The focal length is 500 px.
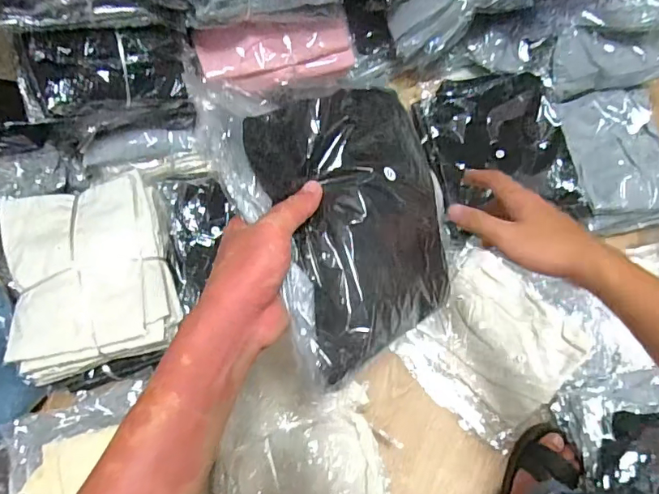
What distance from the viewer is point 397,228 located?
42.5 centimetres

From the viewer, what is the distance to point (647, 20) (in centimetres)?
76.4

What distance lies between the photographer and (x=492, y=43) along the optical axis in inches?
35.05

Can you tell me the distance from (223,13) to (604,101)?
2.105 ft

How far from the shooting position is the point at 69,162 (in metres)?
0.790

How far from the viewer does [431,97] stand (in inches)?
32.50

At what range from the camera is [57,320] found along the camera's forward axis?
0.682 m

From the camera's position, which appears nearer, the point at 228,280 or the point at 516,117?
the point at 228,280

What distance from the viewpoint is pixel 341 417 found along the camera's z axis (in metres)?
0.655

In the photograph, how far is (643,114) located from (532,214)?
0.582 m

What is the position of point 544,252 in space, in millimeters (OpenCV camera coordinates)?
(180, 4, 413)

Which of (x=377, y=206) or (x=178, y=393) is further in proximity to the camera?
(x=377, y=206)

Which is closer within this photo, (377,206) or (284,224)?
(284,224)

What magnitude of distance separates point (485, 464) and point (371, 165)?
0.533 meters

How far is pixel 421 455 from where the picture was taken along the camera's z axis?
737 mm

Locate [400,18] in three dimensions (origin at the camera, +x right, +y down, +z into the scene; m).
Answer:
(0.115, -0.371, 0.816)

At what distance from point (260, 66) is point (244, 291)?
521 mm

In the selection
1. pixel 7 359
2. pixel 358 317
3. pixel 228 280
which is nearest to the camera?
pixel 228 280

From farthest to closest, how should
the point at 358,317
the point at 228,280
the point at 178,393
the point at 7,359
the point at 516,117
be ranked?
the point at 516,117 → the point at 7,359 → the point at 358,317 → the point at 228,280 → the point at 178,393

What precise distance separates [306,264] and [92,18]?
0.469 m

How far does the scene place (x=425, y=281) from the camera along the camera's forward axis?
0.446 metres

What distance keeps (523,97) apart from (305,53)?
1.139ft

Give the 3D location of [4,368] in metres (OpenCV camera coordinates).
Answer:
(-0.475, 0.179, 0.729)
